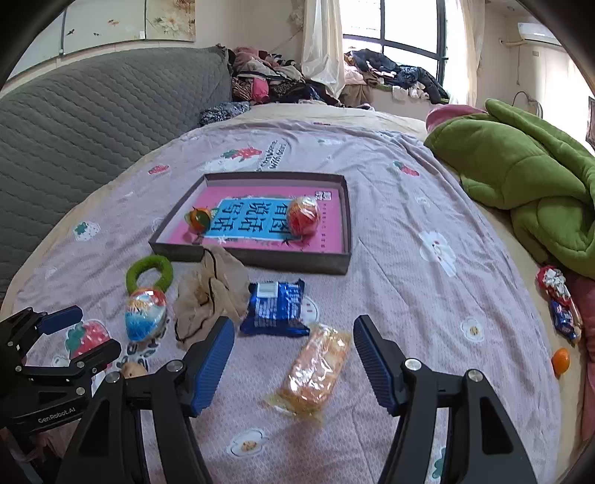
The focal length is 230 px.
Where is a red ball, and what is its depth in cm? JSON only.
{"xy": [302, 210], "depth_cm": 30.5}
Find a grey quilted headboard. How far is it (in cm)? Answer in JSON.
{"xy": [156, 98], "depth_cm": 73.0}
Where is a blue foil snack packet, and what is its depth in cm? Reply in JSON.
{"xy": [275, 303], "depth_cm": 22.7}
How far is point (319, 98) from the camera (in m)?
1.735
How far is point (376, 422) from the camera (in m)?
0.153
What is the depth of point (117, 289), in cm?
26.3
